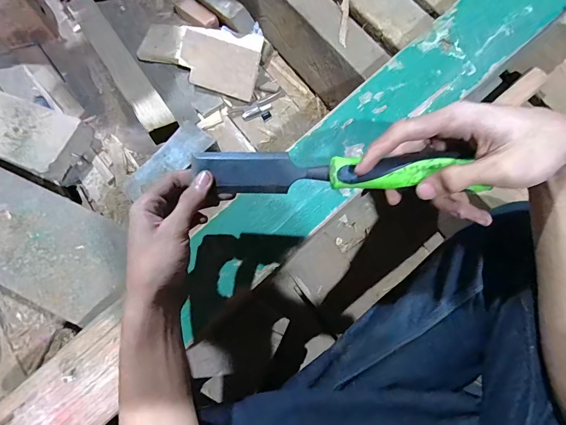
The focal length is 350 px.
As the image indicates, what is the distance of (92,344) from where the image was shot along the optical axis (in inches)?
16.05

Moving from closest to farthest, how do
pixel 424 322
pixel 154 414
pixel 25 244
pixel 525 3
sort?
pixel 154 414 < pixel 424 322 < pixel 525 3 < pixel 25 244

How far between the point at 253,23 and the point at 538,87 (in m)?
0.486

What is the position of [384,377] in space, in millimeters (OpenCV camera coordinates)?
(112, 181, 389)

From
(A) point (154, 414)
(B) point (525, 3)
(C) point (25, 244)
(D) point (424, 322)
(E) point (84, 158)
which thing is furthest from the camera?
(E) point (84, 158)

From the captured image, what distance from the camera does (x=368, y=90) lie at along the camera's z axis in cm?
43.5

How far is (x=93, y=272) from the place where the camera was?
49.2 cm

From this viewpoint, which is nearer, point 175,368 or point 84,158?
point 175,368

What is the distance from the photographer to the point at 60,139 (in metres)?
0.583

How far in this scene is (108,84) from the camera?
0.682 meters

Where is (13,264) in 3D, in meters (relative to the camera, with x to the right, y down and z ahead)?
(-0.376, 0.072, 0.493)

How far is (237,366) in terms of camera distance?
1.493ft

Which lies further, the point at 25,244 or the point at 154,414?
the point at 25,244

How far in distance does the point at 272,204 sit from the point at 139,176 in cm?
26.7

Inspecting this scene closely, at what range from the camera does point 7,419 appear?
1.319 ft

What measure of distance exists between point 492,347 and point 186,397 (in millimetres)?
297

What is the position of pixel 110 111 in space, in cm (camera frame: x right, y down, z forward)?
(-32.4, -19.0, 66.6)

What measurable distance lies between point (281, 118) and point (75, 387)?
0.494 meters

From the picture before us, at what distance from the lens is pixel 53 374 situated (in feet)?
1.324

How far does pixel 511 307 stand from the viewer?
0.342 metres

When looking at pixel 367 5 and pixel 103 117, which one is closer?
pixel 367 5

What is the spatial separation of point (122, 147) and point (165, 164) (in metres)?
0.114

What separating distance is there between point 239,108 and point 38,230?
371mm
